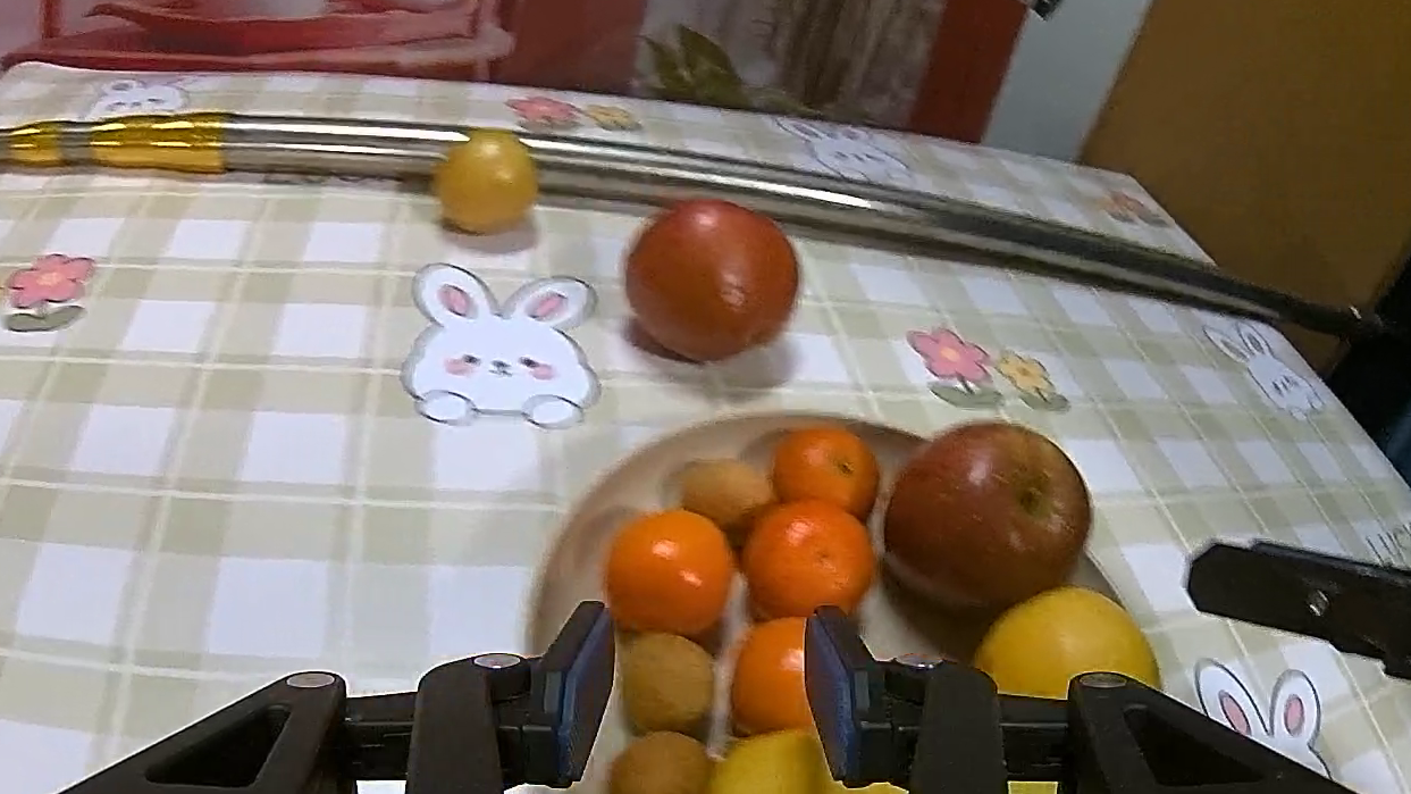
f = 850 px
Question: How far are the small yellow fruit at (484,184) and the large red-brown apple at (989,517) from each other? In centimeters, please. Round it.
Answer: approx. 25 centimeters

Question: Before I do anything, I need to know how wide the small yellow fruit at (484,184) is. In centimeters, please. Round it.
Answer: approx. 4 centimeters

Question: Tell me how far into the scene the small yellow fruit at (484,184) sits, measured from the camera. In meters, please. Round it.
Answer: approx. 0.35 meters

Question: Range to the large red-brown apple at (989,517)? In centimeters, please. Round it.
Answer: approx. 23 centimeters

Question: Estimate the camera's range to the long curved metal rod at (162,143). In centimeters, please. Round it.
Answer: approx. 35 centimeters

